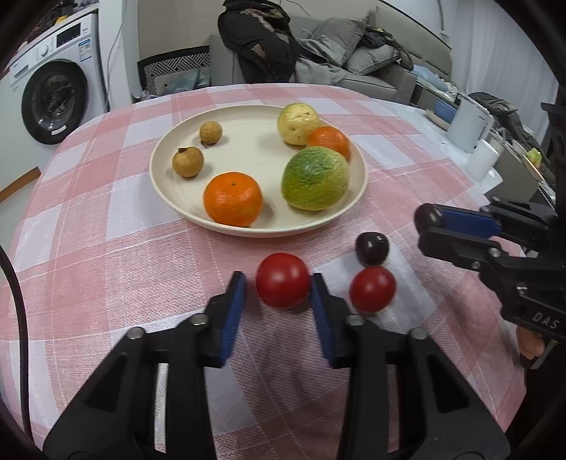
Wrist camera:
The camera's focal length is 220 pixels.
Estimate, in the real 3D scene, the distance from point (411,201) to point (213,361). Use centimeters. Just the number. 22.9
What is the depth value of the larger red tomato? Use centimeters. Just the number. 10.9
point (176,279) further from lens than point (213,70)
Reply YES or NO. NO
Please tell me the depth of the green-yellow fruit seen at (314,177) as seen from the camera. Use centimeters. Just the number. 13.9
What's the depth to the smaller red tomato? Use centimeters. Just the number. 11.0
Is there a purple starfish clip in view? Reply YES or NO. NO
